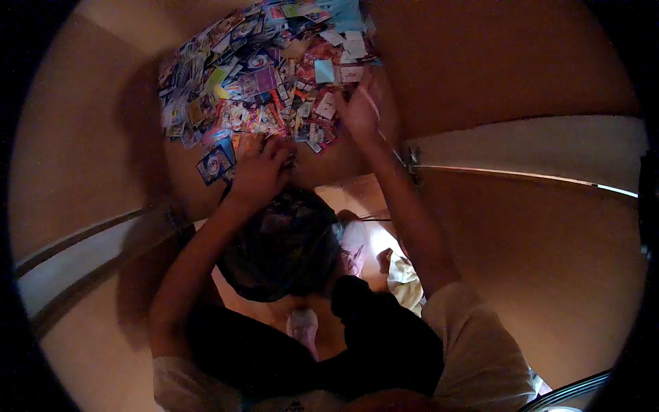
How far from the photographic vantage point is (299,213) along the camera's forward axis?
1.537ft

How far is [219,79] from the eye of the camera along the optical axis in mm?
371

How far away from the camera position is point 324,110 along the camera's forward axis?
1.413 ft

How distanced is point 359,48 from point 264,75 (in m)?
0.235

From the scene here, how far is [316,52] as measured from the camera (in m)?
0.404

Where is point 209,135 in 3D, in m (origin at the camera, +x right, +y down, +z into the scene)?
(-0.282, -0.160, 0.412)

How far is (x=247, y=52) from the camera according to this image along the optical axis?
37.1 cm

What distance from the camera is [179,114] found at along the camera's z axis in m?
0.382

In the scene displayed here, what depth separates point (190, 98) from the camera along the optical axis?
1.241ft

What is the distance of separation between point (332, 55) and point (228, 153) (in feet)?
1.092

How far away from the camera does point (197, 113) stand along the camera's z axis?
0.391 meters

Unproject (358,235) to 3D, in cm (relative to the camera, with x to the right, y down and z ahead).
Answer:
(7.4, 8.4, 57.8)

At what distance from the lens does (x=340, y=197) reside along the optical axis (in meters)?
0.605

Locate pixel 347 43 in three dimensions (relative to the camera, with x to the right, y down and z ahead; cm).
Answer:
(3.7, -38.9, 40.1)
